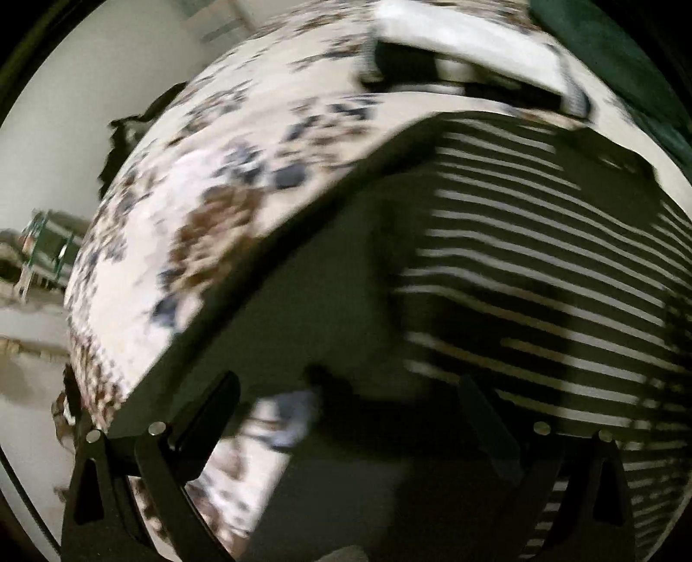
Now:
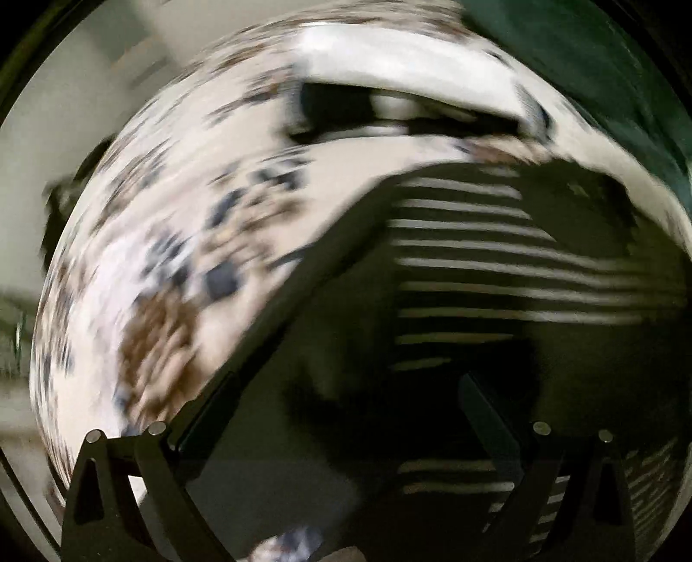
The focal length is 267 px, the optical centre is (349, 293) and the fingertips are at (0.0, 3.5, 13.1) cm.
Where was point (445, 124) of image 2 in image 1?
[496, 91]
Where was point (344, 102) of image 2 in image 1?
[411, 61]
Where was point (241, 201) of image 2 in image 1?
[317, 124]
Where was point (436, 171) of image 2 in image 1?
[479, 117]
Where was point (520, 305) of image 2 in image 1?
[542, 231]
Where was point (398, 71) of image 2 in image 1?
[458, 41]
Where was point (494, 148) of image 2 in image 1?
[536, 115]
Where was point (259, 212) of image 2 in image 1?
[331, 132]
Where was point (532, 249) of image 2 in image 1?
[559, 193]
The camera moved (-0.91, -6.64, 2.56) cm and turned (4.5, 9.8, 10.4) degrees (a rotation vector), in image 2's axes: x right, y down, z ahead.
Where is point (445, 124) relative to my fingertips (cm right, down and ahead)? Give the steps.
In image 1: (496, 91)
Lens distortion: too large to triangulate
Estimated depth ≈ 21.8 cm
Right of the camera ≈ 9.7 cm
Down from the camera ≈ -17.2 cm
From the fingertips = (right, down, depth) − fingertips = (9.7, -17.2, 21.8) − (0.0, 3.5, 13.1) = (9.7, -20.7, 8.7) cm
If I closed now, would that point be between the fingertips? no
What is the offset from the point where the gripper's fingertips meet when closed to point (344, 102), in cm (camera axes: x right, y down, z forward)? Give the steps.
In image 1: (411, 61)
Lens distortion: too large to triangulate
Estimated depth ≈ 20.3 cm
Right of the camera ≈ -0.5 cm
Down from the camera ≈ -17.9 cm
From the fingertips = (right, down, depth) − fingertips = (-0.5, -17.9, 20.3) − (0.0, 3.5, 13.1) = (-0.5, -21.4, 7.2) cm
If I closed now, would that point be between the fingertips? no
